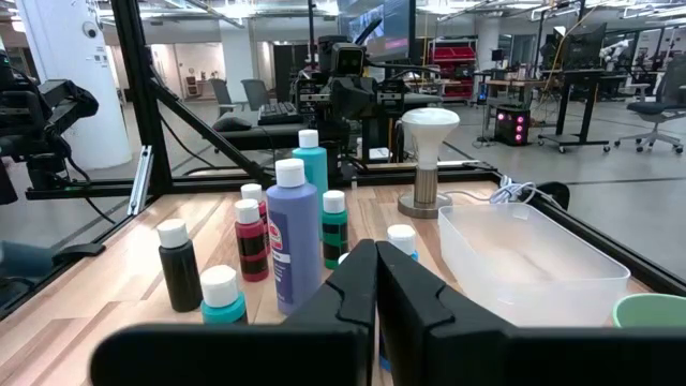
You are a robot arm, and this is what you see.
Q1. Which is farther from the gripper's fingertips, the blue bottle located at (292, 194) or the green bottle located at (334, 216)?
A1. The green bottle.

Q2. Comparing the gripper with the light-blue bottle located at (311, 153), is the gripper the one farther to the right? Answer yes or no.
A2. Yes.

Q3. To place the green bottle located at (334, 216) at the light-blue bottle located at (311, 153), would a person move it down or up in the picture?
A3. Up.

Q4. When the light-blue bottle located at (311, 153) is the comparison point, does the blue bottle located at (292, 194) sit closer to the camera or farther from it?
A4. Closer.

